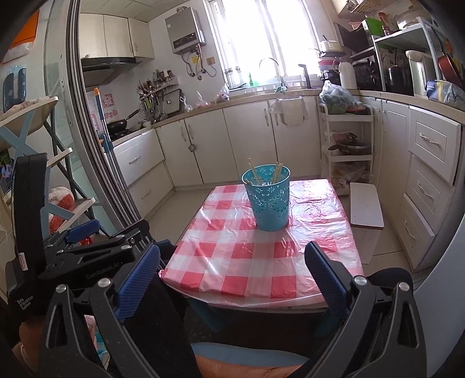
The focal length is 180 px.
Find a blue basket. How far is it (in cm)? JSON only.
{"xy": [268, 200], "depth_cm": 44.1}
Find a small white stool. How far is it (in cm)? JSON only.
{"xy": [367, 222], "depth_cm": 60.6}
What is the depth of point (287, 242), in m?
0.45
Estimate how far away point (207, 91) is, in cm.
174.1
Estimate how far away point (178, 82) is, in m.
1.75
